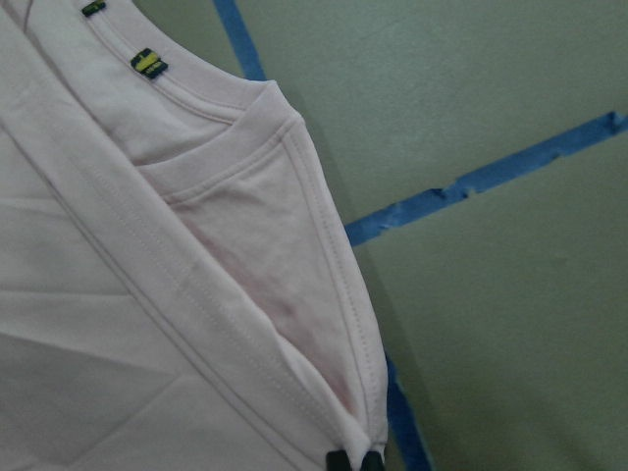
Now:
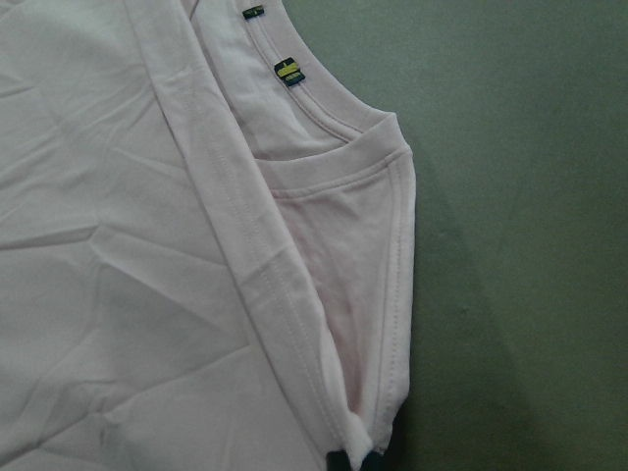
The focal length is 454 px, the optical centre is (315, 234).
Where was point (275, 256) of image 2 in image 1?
moved
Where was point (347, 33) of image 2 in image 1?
out of view
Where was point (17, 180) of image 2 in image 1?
out of view
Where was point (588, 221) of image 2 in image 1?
out of view
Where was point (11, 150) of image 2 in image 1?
out of view
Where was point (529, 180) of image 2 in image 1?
out of view
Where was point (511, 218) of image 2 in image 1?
out of view
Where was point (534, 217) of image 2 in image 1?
out of view
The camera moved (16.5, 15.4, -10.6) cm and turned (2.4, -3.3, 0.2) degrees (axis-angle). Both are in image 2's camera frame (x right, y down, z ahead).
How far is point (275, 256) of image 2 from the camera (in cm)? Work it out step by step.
In image 1: it moved, so can't triangulate
Depth by eye: about 20.7 cm
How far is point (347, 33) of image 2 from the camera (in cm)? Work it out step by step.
In image 1: out of view, so can't triangulate
Depth by eye: about 25.3 cm
